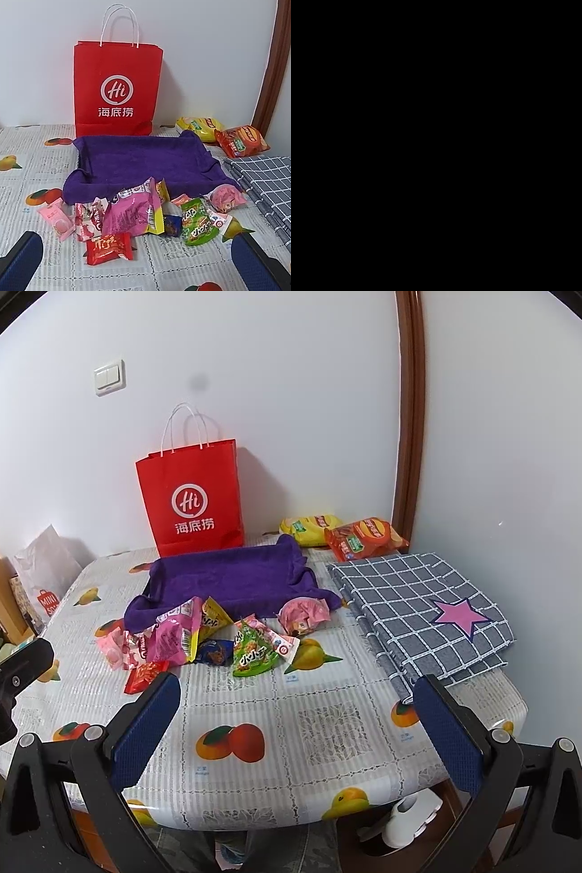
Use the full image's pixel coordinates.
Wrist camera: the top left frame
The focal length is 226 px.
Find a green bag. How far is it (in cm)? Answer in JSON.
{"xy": [199, 226], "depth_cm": 37.1}
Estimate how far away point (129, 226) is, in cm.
36.6
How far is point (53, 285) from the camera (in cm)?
27.8
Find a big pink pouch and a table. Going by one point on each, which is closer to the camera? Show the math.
Big pink pouch: pixel (132, 213), depth ≈ 36.2 cm
Table: pixel (105, 285), depth ≈ 29.1 cm
Compare the depths: 29.1 < 36.2
Closer: table
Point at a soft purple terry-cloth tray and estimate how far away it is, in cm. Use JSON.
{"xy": [142, 163], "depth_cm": 55.6}
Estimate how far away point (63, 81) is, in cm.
62.9
